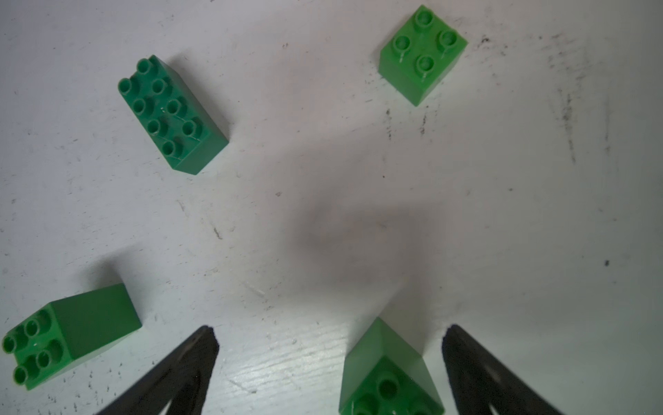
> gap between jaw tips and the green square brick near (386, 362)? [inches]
1.0 inches
